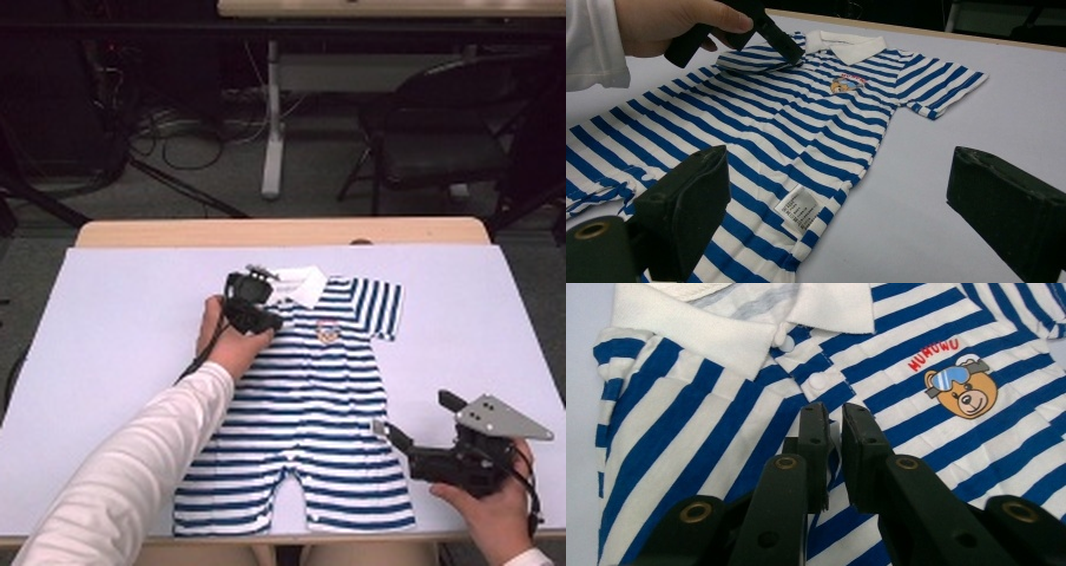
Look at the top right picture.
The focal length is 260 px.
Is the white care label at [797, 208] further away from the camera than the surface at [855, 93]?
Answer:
nope
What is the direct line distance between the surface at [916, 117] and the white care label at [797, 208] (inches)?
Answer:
Looks like 6.1 inches.
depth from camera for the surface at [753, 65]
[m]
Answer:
Looks like 0.346 metres.
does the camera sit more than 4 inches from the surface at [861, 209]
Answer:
yep
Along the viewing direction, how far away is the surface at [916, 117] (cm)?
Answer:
The camera is 24.9 centimetres from the surface at [916, 117].
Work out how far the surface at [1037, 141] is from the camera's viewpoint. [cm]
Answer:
I'd say 21.4 centimetres.
